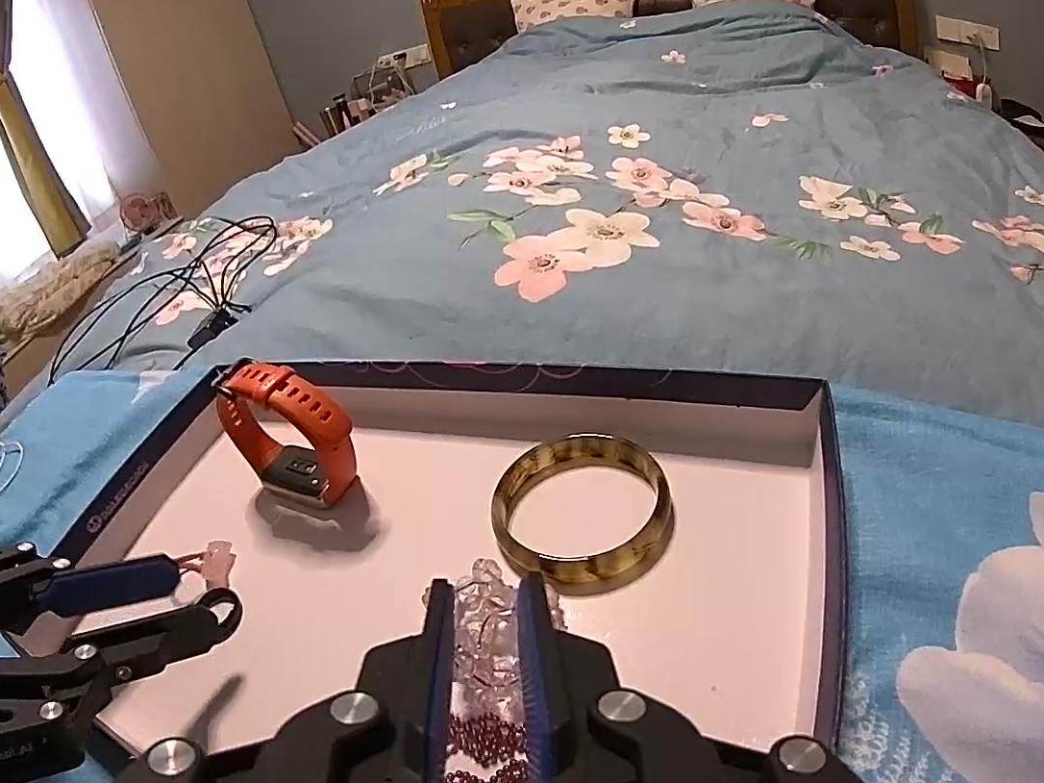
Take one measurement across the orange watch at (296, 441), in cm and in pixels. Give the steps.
Real span ~ 6.7 cm
Edges: (228, 373), (346, 491)
Apparent span = sqrt((346 - 228)**2 + (491 - 373)**2) = 167 px
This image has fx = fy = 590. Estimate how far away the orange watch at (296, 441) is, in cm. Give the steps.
Distance from the camera = focal length * real span / apparent span = 590 * 6.7 / 167 = 23.7 cm
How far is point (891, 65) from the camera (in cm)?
101.0
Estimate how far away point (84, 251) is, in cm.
189.2
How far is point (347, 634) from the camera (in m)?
0.191
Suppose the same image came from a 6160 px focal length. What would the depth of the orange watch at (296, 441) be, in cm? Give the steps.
Distance from the camera = focal length * real span / apparent span = 6160 * 6.7 / 167 = 247.1 cm
